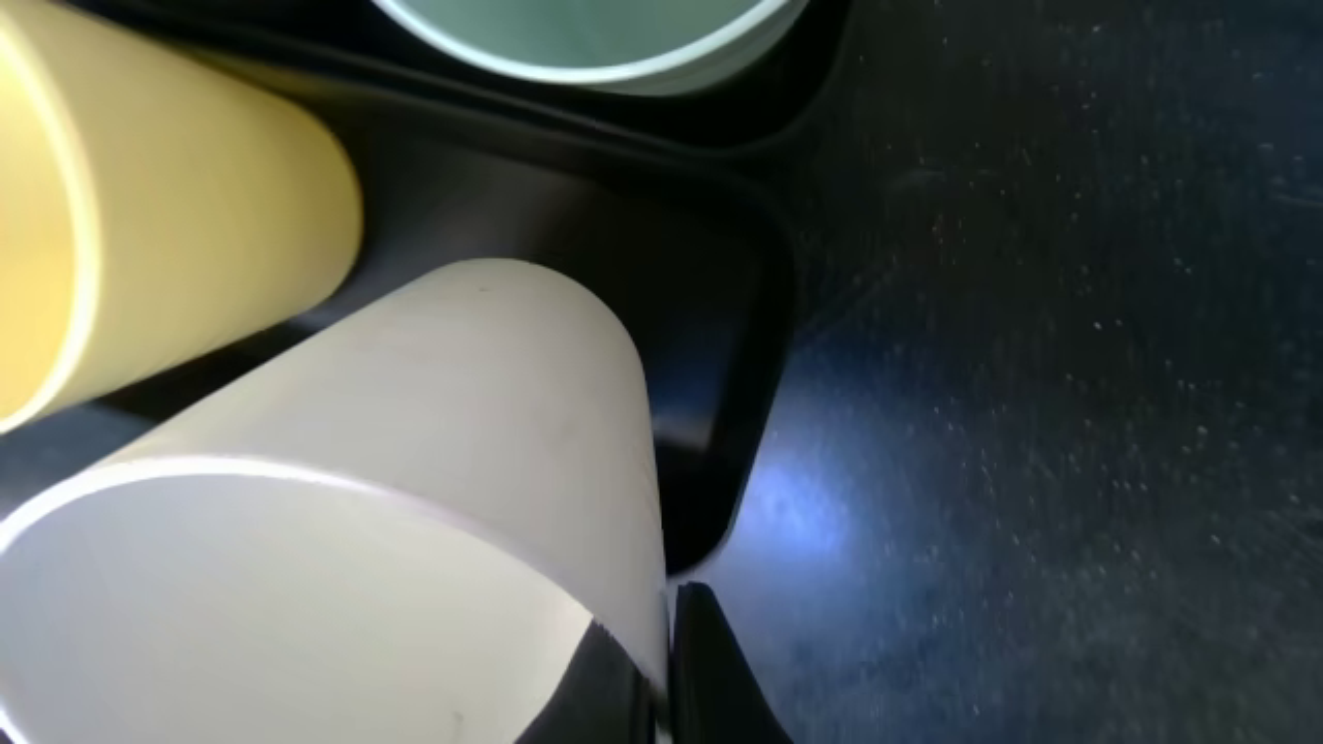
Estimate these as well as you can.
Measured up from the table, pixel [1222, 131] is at zero inches.
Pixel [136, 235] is three inches above the table.
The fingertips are three inches off the table.
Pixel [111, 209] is three inches above the table.
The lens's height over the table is seven inches.
